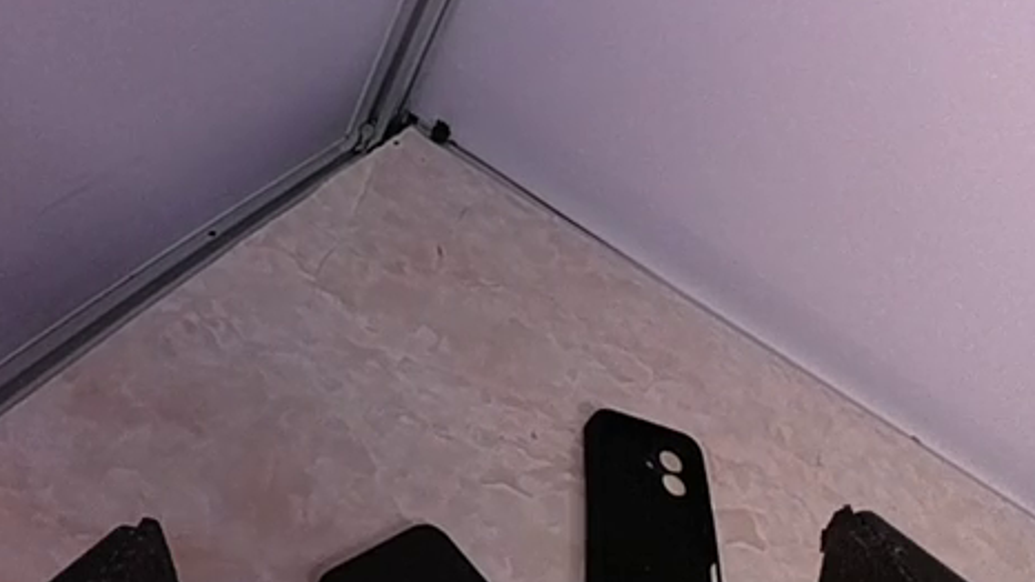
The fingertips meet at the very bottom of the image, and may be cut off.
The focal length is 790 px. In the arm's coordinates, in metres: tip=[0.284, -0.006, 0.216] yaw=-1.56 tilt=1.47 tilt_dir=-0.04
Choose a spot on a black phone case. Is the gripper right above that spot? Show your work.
Black phone case: at (651, 549)
Where the gripper would land: below the image
Error right in the image ≈ 0.186 m
Error up in the image ≈ 0.156 m
Image right, in the arm's axes = (cos(yaw), sin(yaw)) = (cos(-1.56), sin(-1.56)) = (0.011, -1.000)
Image up, in the arm's axes = (-sin(yaw), cos(yaw)) = (1.000, 0.011)
Move = error right * image right + error up * image up = 0.186 * (0.011, -1.000) + 0.156 * (1.000, 0.011) = (0.158, -0.184) m
New position = tip + move = (0.284, -0.006) + (0.158, -0.184) = (0.442, -0.190) m
Length of the move = sqrt(0.158^2 + (-0.184)^2) = 0.243 m
Lined up (within 0.02 m)? 0.243 >= 0.02, so no
